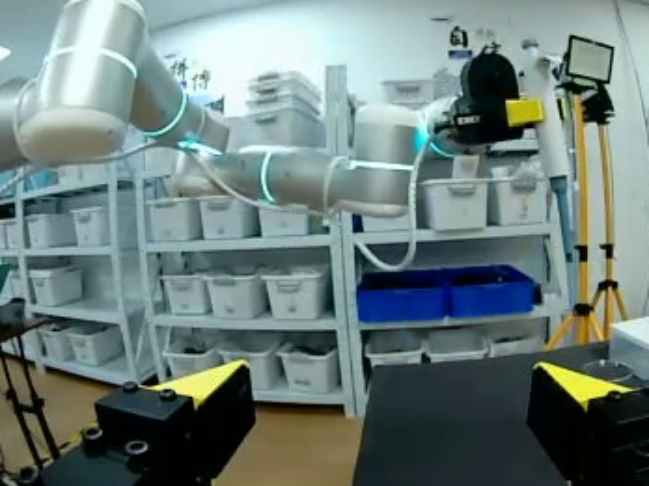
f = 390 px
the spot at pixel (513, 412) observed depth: 0.47 m
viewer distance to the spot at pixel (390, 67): 2.29 m
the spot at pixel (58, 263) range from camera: 2.89 m
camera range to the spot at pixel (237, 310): 2.04 m
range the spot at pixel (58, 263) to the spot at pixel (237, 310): 2.09 m
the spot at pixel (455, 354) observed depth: 1.81 m
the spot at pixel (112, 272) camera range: 2.76 m
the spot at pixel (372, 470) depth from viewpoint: 0.39 m
